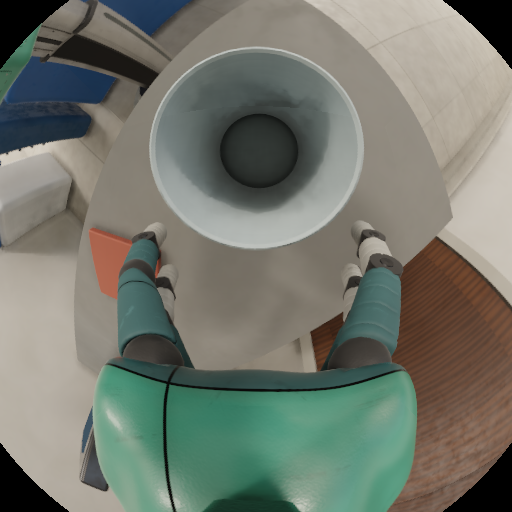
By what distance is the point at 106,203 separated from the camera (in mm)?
194

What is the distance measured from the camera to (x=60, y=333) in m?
0.60

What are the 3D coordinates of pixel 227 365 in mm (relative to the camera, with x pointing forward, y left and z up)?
(377, 64, -246)

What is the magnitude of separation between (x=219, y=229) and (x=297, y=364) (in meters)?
1.18

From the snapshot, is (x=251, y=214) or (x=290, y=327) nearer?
(x=251, y=214)

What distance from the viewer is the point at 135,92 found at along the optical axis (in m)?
0.66

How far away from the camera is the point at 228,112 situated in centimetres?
11.4

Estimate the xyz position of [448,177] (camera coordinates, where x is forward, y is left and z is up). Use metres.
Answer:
(0.731, -1.296, 0.528)

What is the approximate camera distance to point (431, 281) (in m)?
0.61

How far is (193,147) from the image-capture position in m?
0.10

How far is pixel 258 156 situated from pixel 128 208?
6.70 inches

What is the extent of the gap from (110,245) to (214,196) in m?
0.20

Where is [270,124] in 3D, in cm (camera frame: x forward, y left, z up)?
(14.6, -1.3, 12.0)

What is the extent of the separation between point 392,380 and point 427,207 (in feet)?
0.90

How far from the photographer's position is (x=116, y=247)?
0.702ft

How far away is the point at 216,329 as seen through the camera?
1.003 ft

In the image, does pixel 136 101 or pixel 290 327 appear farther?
pixel 136 101

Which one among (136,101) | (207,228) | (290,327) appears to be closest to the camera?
(207,228)

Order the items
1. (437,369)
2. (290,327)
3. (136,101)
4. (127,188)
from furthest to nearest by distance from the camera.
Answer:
1. (136,101)
2. (437,369)
3. (290,327)
4. (127,188)

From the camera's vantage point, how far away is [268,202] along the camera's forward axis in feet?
0.45

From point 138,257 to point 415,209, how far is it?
294mm

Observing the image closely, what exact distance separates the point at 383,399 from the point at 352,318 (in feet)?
0.10

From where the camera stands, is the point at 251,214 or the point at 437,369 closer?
the point at 251,214
